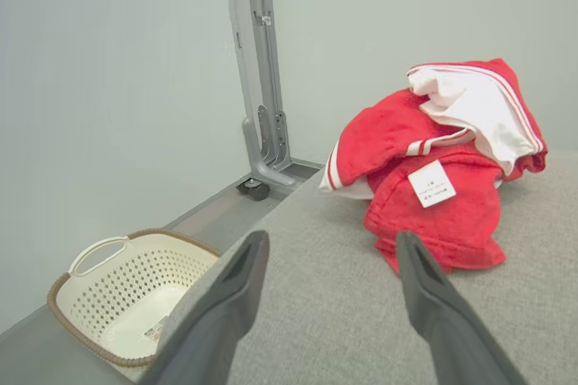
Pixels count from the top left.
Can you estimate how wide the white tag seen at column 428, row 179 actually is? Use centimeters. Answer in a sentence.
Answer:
The real-world width of the white tag seen at column 428, row 179 is close to 2.6 cm.
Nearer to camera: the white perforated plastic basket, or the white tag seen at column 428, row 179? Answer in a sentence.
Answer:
Between the white perforated plastic basket and the white tag seen at column 428, row 179, the one that comes first in depth is the white tag.
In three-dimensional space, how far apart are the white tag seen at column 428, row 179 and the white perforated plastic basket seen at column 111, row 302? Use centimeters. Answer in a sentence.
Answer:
A string stretched from the white tag seen at column 428, row 179 to the white perforated plastic basket seen at column 111, row 302 would measure 70.6 cm.
